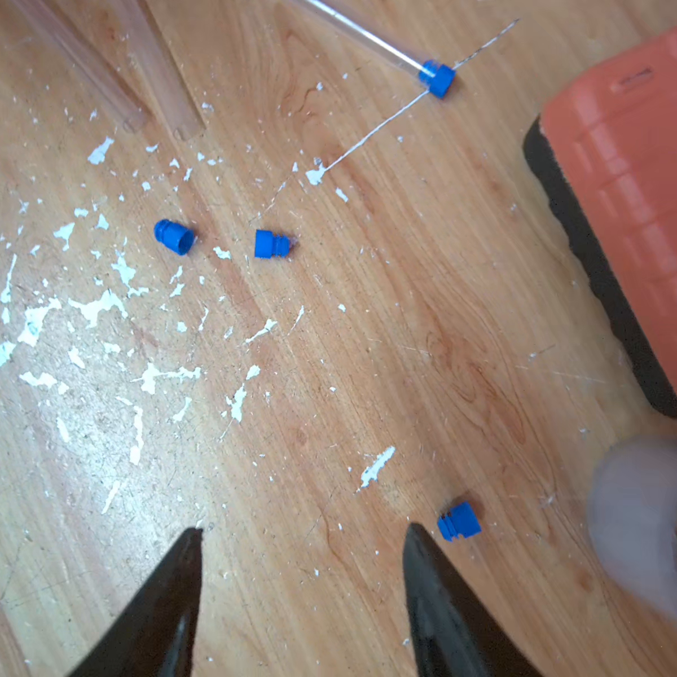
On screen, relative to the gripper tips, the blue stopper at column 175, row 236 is higher.
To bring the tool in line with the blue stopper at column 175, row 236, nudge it left.
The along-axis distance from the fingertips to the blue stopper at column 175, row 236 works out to 16.2 cm.
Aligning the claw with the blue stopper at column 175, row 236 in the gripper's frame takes 7.9 cm to the left and 3.4 cm up.
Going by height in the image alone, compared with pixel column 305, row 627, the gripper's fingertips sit higher.
